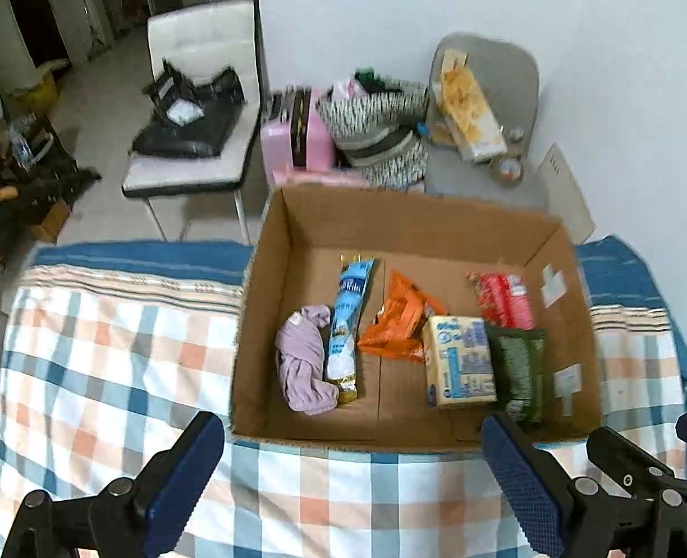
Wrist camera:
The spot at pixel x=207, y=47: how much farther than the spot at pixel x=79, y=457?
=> around 24.5 inches
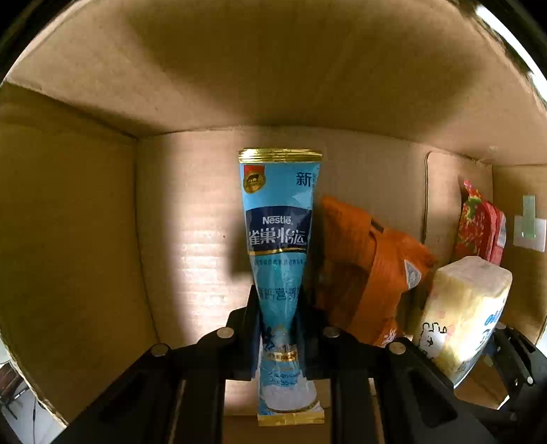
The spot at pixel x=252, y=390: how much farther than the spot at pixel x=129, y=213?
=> around 1.3 inches
